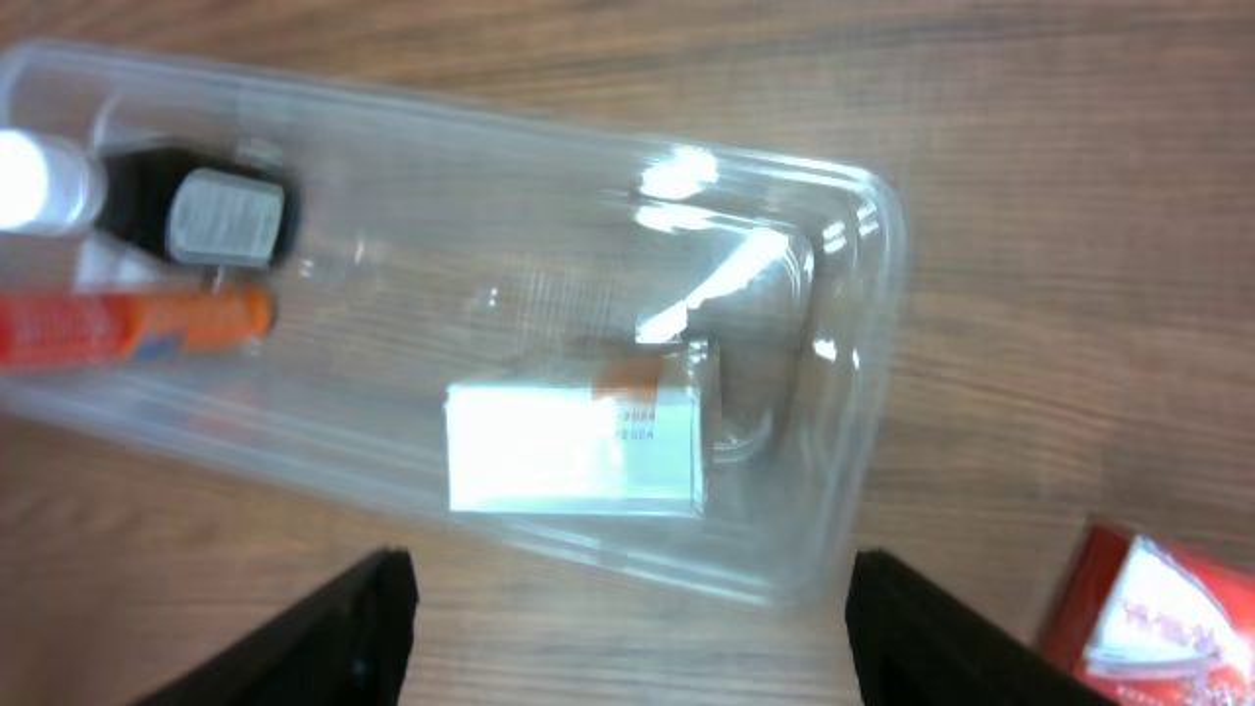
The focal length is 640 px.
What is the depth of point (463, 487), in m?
0.199
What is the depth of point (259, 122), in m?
0.317
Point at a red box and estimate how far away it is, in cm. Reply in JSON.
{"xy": [1148, 634], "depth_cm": 23.9}
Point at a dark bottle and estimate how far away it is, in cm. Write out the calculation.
Location: (202, 208)
Edges: (140, 247), (153, 146)
Apparent span = √((153 − 140)² + (247 − 146)²) = 102 px
Actual span ≈ 4.0 cm
Depth = focal length × actual span / apparent span = 640 × 4.0 / 102 = 25.1 cm
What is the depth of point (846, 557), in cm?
28.7
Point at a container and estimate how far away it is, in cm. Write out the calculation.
Location: (512, 238)
Edges: (395, 512), (462, 109)
Apparent span = √((462 − 395)² + (512 − 109)²) = 409 px
Actual span ≈ 20.1 cm
Depth = focal length × actual span / apparent span = 640 × 20.1 / 409 = 31.5 cm
